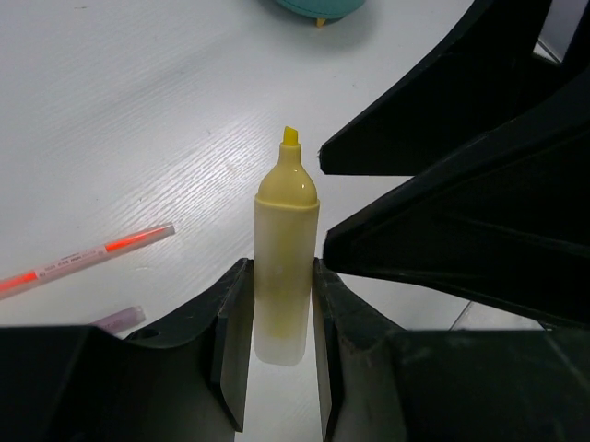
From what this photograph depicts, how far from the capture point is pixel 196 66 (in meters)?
0.344

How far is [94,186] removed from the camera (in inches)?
11.32

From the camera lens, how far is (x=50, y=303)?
256 mm

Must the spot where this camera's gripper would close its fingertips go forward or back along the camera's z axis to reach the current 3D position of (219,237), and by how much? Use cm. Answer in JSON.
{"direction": "forward", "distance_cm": 15.3}

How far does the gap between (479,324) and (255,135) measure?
0.916 ft

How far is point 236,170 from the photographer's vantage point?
32.4 centimetres

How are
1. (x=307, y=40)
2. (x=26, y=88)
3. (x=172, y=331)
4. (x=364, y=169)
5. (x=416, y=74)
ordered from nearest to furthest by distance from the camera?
1. (x=172, y=331)
2. (x=416, y=74)
3. (x=364, y=169)
4. (x=26, y=88)
5. (x=307, y=40)

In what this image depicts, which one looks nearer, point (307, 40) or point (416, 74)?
point (416, 74)

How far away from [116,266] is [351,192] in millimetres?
214

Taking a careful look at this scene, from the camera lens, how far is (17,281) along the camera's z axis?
251 millimetres

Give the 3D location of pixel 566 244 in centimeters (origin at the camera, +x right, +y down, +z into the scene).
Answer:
(6.9, 0.5, 9.1)

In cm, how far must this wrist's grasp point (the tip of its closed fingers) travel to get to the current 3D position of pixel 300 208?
3.4

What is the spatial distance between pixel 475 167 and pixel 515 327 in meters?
0.337

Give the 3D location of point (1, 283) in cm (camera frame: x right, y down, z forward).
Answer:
(-20.7, 4.0, 24.9)

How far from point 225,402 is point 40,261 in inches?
9.78

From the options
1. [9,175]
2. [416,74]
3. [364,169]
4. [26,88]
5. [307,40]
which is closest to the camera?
[416,74]

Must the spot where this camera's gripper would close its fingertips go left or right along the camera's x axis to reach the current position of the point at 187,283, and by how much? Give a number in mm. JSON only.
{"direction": "left", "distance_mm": 81}

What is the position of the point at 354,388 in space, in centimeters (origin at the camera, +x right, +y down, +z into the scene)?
(0.9, 2.4, 5.4)

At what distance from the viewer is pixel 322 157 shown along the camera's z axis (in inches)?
6.18

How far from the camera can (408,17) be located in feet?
1.456

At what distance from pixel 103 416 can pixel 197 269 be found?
0.843 ft

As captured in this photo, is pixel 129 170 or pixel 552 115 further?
pixel 129 170

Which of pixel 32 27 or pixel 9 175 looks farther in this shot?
pixel 32 27

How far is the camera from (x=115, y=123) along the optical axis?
0.307 metres

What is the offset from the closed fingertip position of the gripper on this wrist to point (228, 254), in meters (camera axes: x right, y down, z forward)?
(-0.052, 0.007, 0.150)

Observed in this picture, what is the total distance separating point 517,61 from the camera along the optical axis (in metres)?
0.130

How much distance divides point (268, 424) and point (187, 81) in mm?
304
